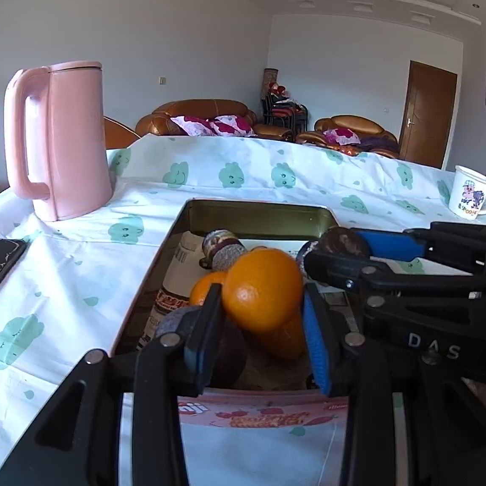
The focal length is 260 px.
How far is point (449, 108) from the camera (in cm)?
318.2
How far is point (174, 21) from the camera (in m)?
2.210
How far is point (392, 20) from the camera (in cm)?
290.8
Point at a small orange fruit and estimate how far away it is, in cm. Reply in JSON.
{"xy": [262, 290], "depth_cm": 10.2}
